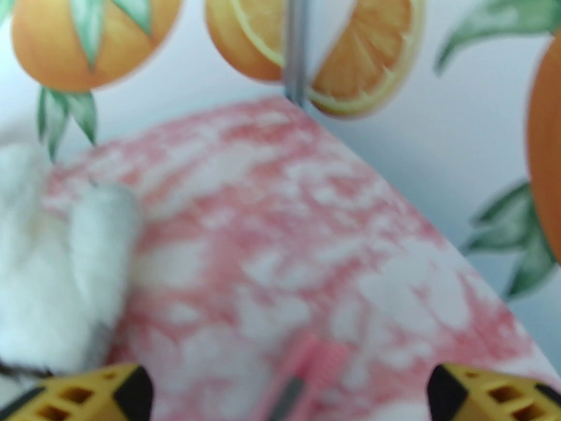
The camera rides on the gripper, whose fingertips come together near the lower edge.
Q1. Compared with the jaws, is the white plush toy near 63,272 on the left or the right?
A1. Left

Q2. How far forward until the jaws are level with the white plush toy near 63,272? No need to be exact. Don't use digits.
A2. Seven centimetres

